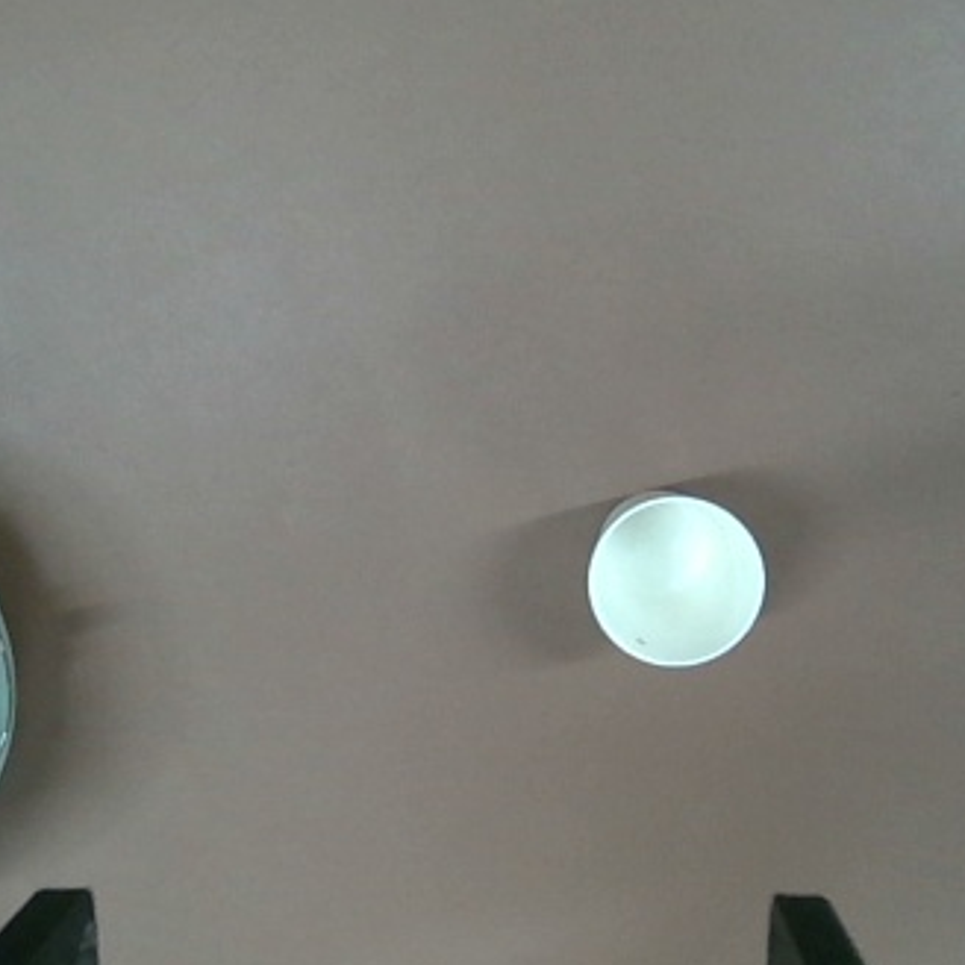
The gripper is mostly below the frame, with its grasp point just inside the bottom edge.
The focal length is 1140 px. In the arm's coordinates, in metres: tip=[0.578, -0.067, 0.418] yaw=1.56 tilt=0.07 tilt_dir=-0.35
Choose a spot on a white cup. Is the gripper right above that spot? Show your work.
White cup: pixel (675, 578)
Spot straight below the gripper: (502, 518)
Error right in the picture ≈ 0.084 m
Error up in the picture ≈ -0.027 m
Picture right, in the arm's axes = (cos(yaw), sin(yaw)) = (cos(1.56), sin(1.56)) = (0.011, 1.000)
Picture up, in the arm's axes = (-sin(yaw), cos(yaw)) = (-1.000, 0.011)
Move = error right * picture right + error up * picture up = 0.084 * (0.011, 1.000) + (-0.027) * (-1.000, 0.011) = (0.028, 0.084) m
Goal = tip + move = (0.578, -0.067) + (0.028, 0.084) = (0.606, 0.017) m
Length of the move = sqrt(0.028^2 + 0.084^2) = 0.089 m
Lined up (within 0.02 m)? 0.089 >= 0.02, so no
